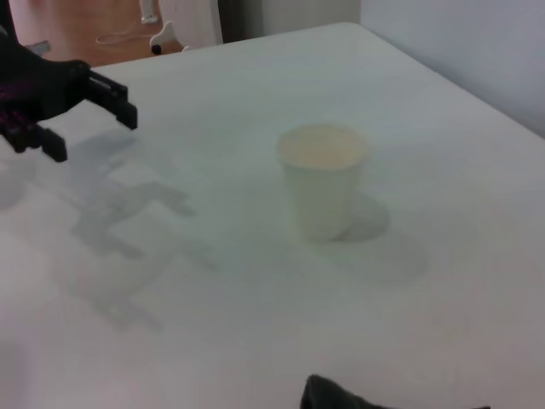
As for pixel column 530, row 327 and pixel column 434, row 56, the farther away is pixel column 434, row 56.
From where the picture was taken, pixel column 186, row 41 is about 232.1 centimetres away.
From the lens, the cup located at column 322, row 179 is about 38.9 centimetres away.
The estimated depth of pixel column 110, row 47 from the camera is 280.9 centimetres.
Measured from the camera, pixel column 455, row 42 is 65.3 centimetres away.
